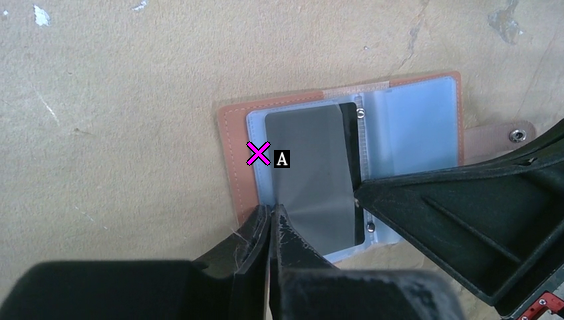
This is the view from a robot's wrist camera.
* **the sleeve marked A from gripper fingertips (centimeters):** 3.1
